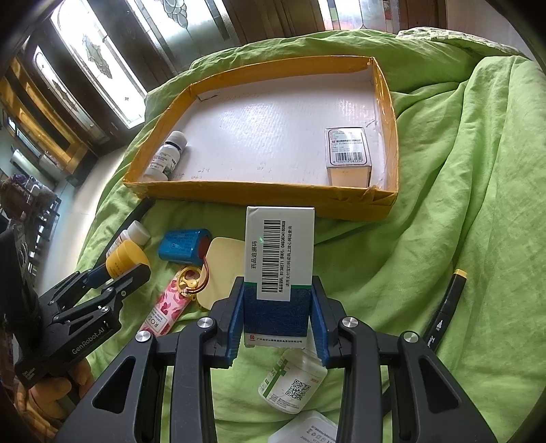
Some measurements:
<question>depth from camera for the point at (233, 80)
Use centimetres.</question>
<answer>It's 27.9 cm away.</answer>
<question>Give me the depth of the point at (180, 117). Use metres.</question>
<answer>I'd say 0.294 m.</answer>
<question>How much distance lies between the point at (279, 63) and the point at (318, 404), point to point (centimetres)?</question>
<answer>Just about 39.3 cm.</answer>
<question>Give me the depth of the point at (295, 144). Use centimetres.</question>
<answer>Maybe 20.7 cm.</answer>
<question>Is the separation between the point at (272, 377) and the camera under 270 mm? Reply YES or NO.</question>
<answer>YES.</answer>
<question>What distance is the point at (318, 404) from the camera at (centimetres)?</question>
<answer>It's roughly 11.1 cm from the lens.</answer>
